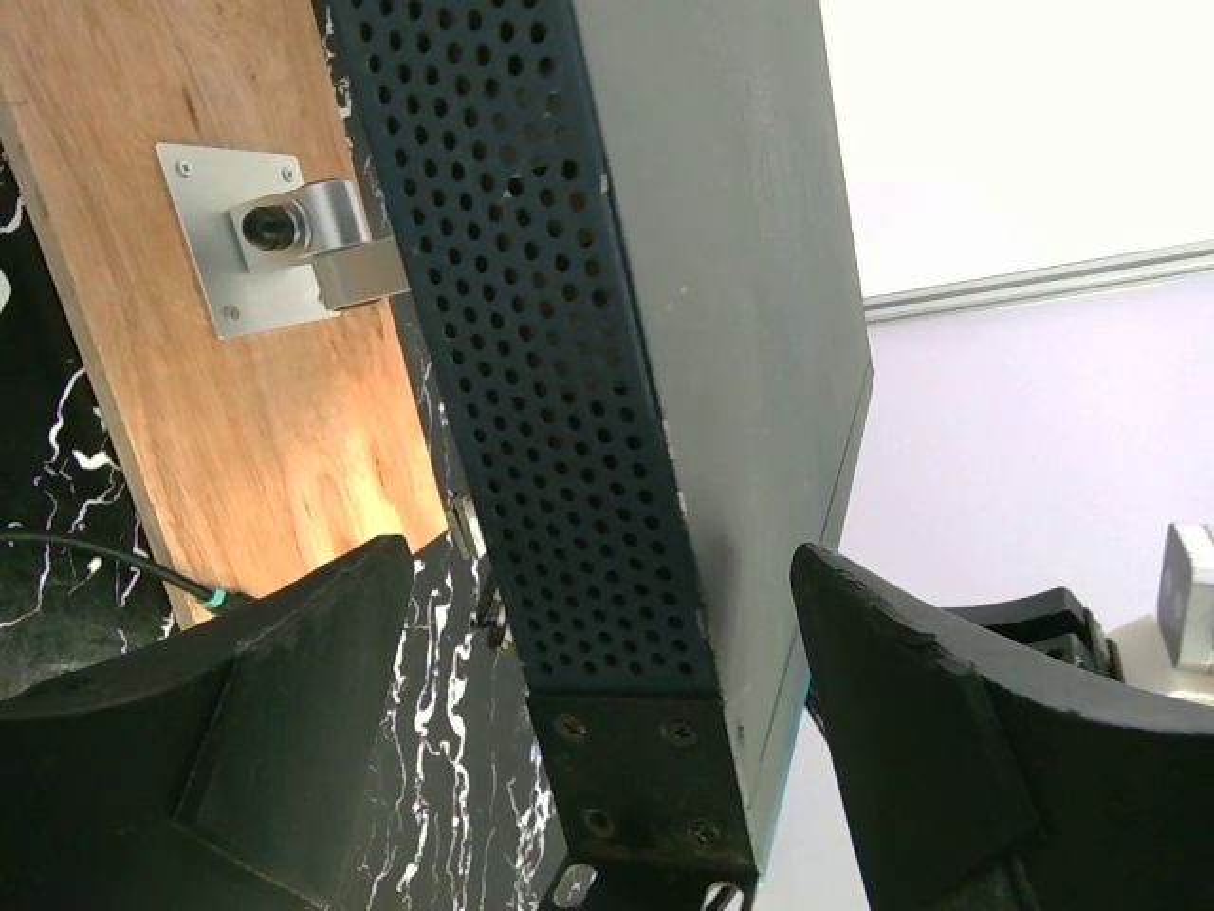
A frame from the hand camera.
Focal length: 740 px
<question>Looking at the metal bracket @ <285, 255>, how wide is it?</question>
<answer>Approximately 9.2 centimeters.</answer>
<question>what is distance of the metal bracket @ <285, 255> to the camera</question>
<answer>It's about 40.1 centimeters away.</answer>
